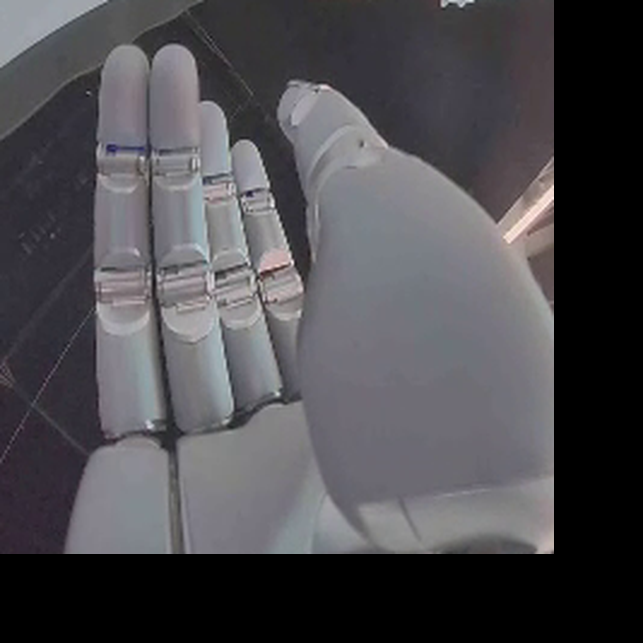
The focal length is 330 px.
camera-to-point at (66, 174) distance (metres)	0.661
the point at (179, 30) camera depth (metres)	0.825
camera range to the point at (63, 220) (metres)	0.659
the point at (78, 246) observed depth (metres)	0.677
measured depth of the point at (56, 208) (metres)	0.650
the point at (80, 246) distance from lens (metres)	0.679
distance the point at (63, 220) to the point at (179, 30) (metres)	0.534
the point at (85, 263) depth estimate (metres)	0.690
